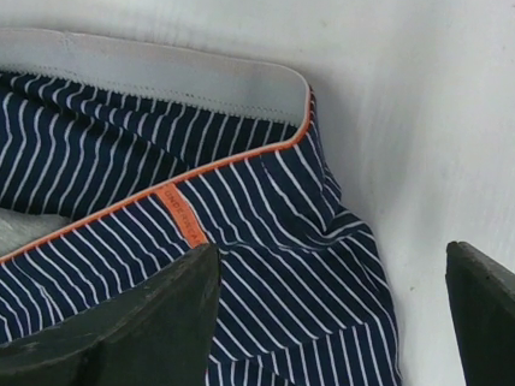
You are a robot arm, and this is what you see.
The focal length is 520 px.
Hooking the small orange label near (171, 197) and towing it leftward across the picture would take it which way, toward the centre or away from the centre? Away from the centre.
Which edge should a side-to-side scan start from, right or left, if the underwear near (51, 155) is meant to come ahead of the small orange label near (171, 197)? Left.
If the robot's rightward approach in the camera view was meant to end in line with the underwear near (51, 155), which error did it make, stopped short or overshot? Overshot.
